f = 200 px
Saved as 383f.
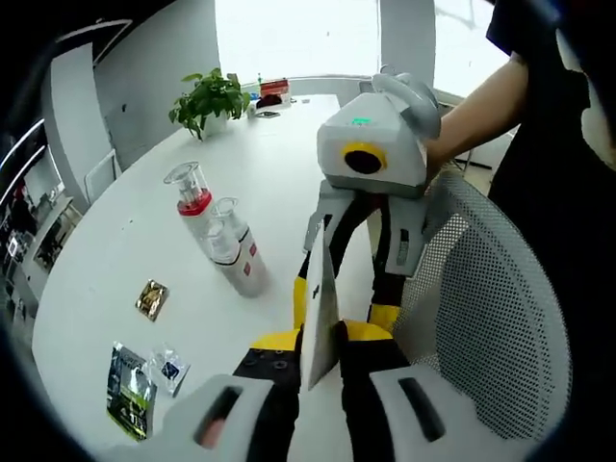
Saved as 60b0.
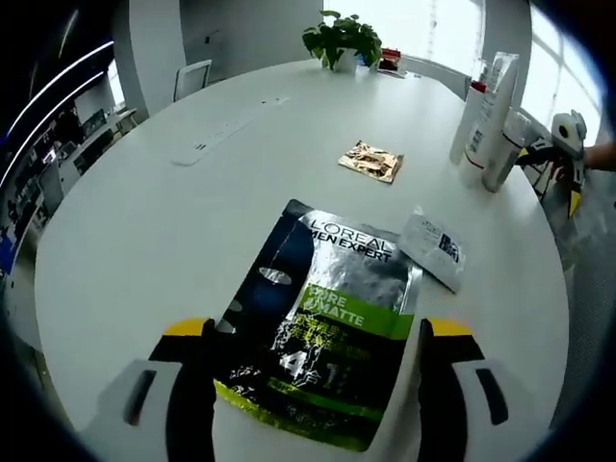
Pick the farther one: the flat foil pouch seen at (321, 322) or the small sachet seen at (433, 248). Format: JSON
{"value": "small sachet"}
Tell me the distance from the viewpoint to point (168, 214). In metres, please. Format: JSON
{"value_m": 0.178}
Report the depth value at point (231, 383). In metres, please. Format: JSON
{"value_m": 0.090}
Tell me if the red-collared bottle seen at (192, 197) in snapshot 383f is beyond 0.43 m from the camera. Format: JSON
{"value": false}
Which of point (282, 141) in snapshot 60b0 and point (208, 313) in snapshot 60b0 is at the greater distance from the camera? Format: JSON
{"value": "point (282, 141) in snapshot 60b0"}
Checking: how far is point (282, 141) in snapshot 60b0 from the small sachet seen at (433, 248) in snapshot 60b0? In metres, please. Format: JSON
{"value_m": 0.222}
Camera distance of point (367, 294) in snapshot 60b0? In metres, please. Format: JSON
{"value_m": 0.127}
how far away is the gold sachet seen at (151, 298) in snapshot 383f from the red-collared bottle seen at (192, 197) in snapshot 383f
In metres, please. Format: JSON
{"value_m": 0.210}
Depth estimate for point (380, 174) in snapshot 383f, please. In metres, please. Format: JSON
{"value_m": 0.124}
